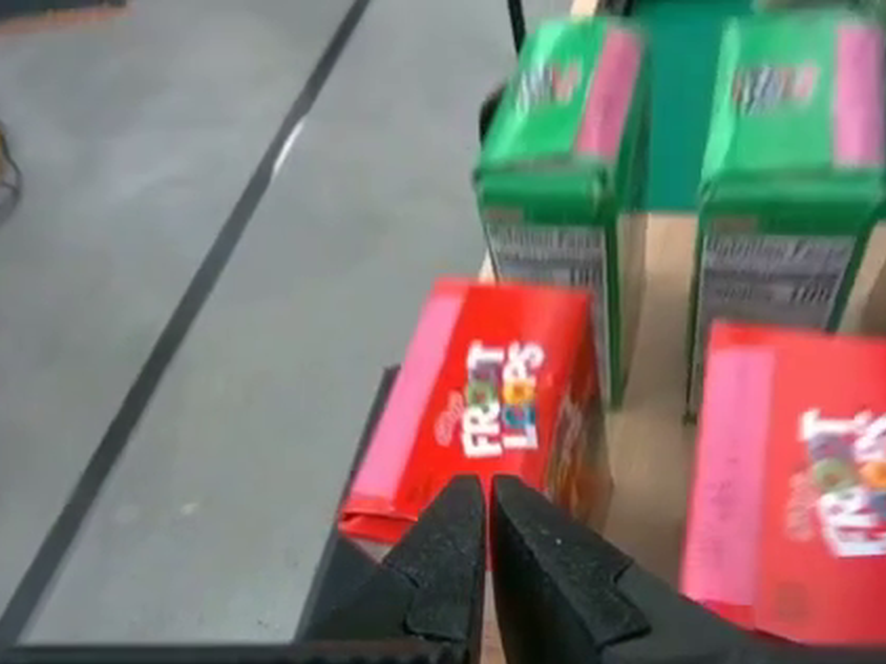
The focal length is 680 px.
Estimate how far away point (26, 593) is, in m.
1.325
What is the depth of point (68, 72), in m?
2.520
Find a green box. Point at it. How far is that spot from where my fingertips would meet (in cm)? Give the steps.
Where the fingertips would meet: at (487, 503), depth ≈ 11.0 cm
Green box: at (559, 175), depth ≈ 18.3 cm
Ahead = object depth - fingertip depth = 18.3 - 11.0 = 7.3 cm
Right of the fingertips ≈ 2.6 cm
Down from the fingertips ≈ -7.5 cm
Total distance = sqrt(ahead^2 + right^2 + down^2) = sqrt(7.3^2 + 2.6^2 + (-7.5)^2) = 10.8 cm
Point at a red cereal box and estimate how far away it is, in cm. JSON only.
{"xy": [811, 557], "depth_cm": 11.6}
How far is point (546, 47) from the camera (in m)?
0.207
